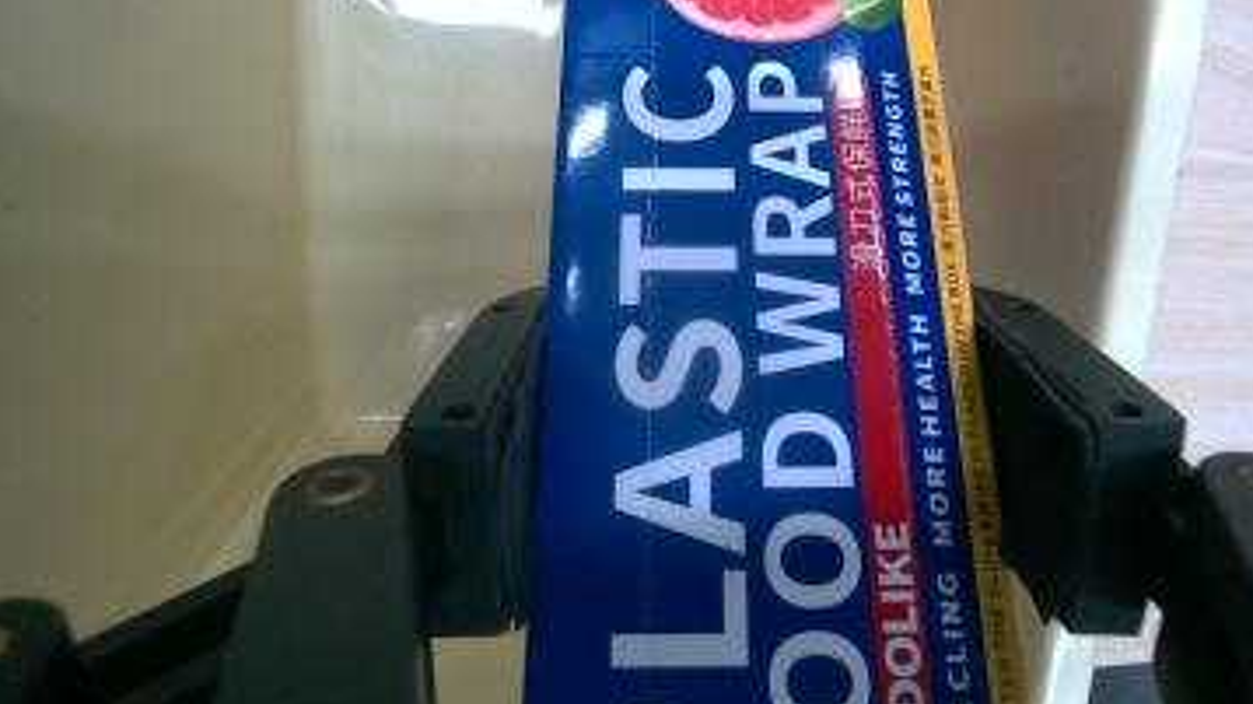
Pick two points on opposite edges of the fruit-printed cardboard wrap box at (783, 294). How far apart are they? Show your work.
True size ≈ 4.9 cm
Endpoints: (551, 294), (967, 294)
Size in the image = 967 − 551 = 416 px
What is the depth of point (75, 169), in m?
0.11
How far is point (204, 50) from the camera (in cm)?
15.7
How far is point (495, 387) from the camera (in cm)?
7.5
